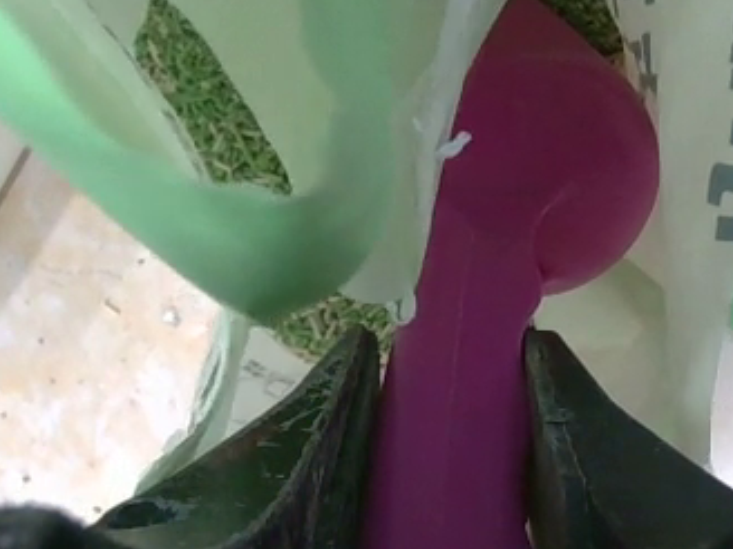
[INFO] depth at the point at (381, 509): 10.7 cm
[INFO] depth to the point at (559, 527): 8.7 cm
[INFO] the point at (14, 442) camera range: 45.2 cm
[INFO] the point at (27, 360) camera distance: 44.5 cm
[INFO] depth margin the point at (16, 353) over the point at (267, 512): 37.1 cm
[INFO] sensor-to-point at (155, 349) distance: 41.2 cm
